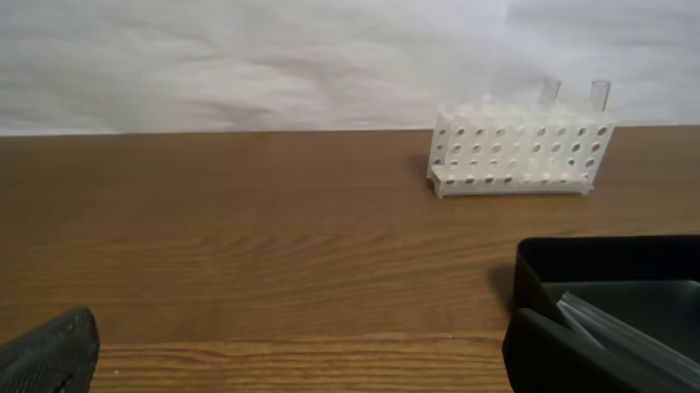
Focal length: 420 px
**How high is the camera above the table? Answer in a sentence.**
The lens's height over the table is 25.7 cm.

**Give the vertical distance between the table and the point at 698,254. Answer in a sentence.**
Measured up from the table, the point at 698,254 is at 3.1 cm.

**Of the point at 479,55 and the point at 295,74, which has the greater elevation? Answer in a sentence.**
Of the point at 479,55 and the point at 295,74, the point at 479,55 is higher.

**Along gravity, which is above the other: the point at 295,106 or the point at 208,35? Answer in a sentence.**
Of the point at 295,106 and the point at 208,35, the point at 208,35 is higher.

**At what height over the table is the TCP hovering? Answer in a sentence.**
The fingertips are 17.7 cm off the table.

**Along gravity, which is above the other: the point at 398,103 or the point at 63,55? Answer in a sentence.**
Of the point at 398,103 and the point at 63,55, the point at 63,55 is higher.

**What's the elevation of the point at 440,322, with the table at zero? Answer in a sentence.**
The point at 440,322 is 0.0 cm above the table.

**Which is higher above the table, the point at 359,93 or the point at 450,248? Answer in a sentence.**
Of the point at 359,93 and the point at 450,248, the point at 359,93 is higher.

